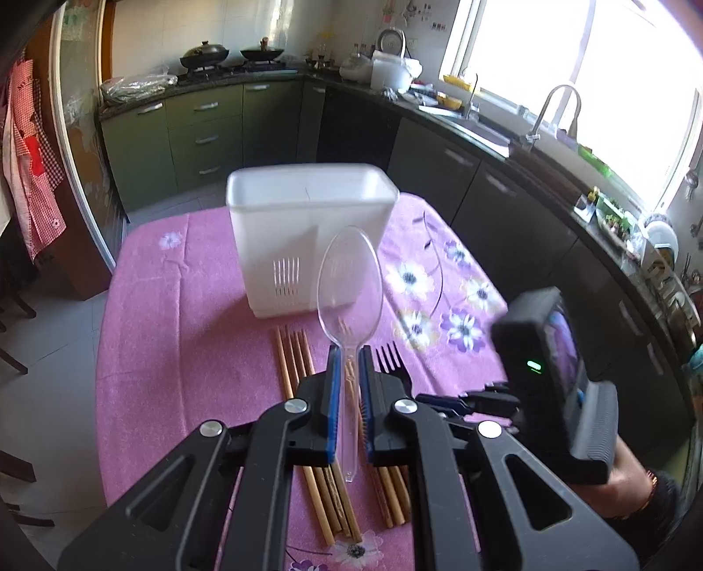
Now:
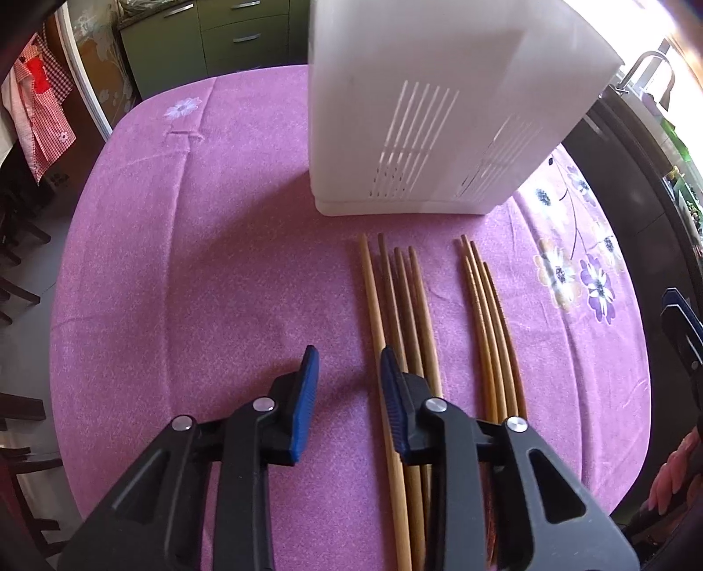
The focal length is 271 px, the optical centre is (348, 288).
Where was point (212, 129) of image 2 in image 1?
[193, 262]
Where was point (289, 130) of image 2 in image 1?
[238, 264]
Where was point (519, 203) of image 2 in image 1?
[384, 288]
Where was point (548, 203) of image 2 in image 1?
[413, 281]
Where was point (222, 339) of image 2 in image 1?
[211, 380]
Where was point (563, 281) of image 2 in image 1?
[419, 333]
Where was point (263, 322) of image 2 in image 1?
[230, 371]
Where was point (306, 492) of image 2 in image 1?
hidden
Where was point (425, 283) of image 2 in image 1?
[311, 349]
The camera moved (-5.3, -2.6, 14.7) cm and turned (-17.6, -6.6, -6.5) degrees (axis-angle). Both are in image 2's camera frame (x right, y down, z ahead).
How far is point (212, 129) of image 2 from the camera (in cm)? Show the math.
Match in image 1: (193, 262)
Lens distortion: too large to triangulate
Depth by eye ~ 18.2 cm
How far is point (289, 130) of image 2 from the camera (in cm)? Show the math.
Match in image 1: (238, 264)
Lens distortion: too large to triangulate
Depth by eye ~ 18.8 cm
